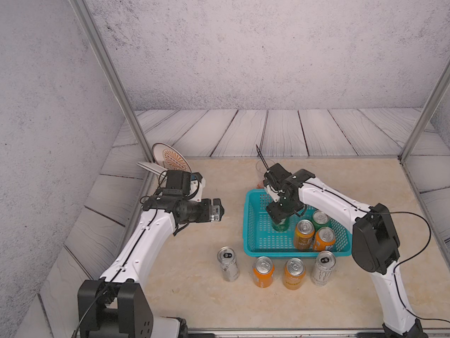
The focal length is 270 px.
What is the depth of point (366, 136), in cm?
118.5
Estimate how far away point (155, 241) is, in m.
0.516
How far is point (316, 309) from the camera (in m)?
0.818
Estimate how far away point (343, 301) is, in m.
0.832
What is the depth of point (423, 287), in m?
0.859
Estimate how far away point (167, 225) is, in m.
0.560
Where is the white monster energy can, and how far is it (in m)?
(323, 266), 0.765 m
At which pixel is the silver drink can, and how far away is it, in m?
(226, 256), 0.779 m
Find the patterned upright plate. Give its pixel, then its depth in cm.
(164, 155), 105.9 cm
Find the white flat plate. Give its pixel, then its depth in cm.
(151, 168), 92.0 cm
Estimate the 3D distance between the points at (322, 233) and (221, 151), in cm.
62.5
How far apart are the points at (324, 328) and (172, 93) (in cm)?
95.9
